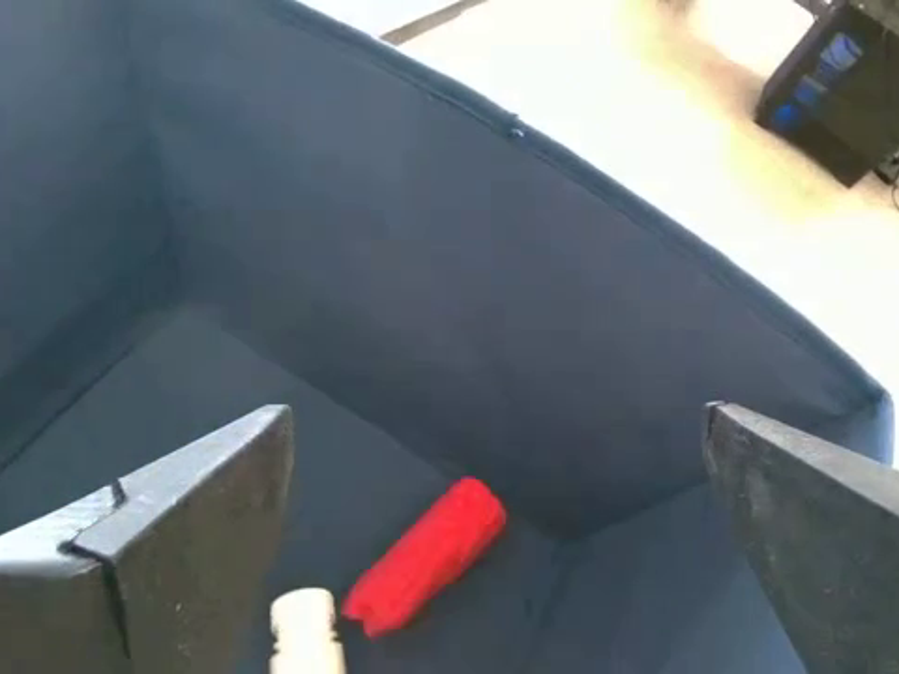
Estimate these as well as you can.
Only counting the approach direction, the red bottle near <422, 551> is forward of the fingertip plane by 20.7 centimetres.
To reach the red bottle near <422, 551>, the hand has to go left.
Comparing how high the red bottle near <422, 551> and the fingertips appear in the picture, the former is lower.
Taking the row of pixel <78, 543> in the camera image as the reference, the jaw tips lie above it.
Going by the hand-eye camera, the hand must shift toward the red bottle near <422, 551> down.
